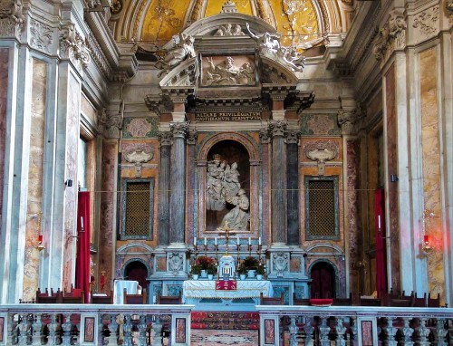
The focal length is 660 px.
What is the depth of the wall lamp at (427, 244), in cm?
1263.3
